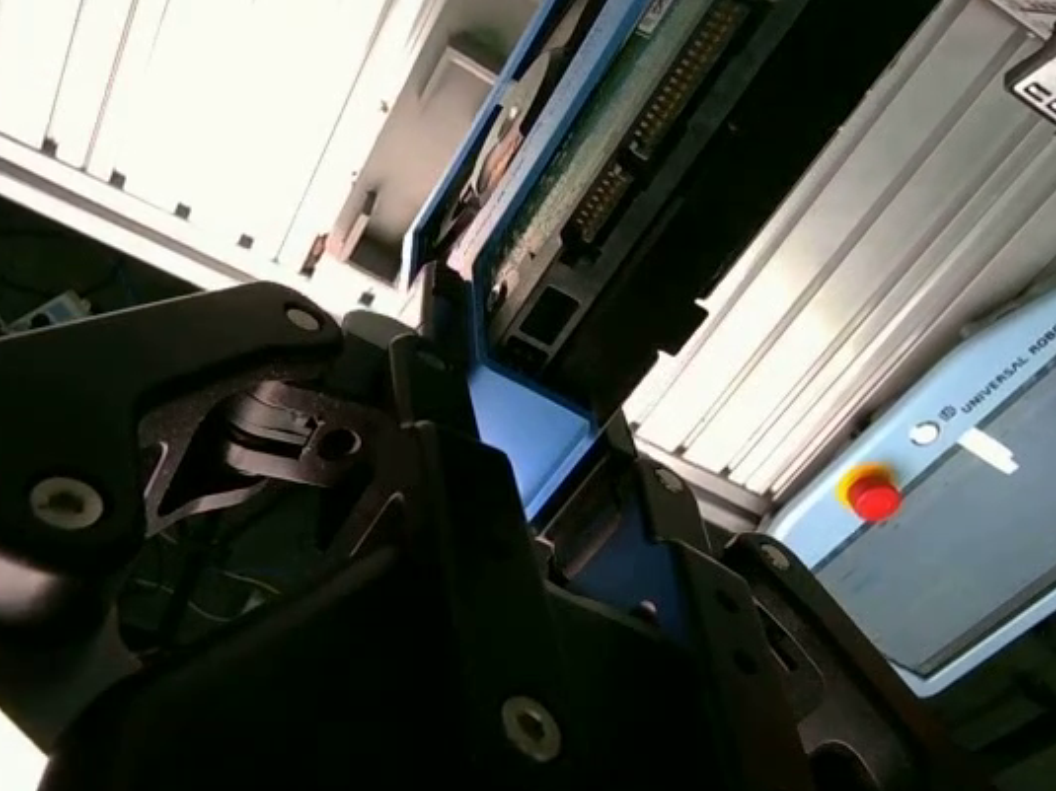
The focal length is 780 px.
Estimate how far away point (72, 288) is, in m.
1.370
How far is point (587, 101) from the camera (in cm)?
13.7
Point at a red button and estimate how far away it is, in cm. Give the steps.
Pixel: (875, 500)
Edge pixels: (857, 480), (891, 513)
Apparent span = sqrt((891 - 857)**2 + (513 - 480)**2) = 47 px
True span ~ 2.9 cm
Depth = focal length * true span / apparent span = 780 * 2.9 / 47 = 48.1 cm
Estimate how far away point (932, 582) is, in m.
0.558
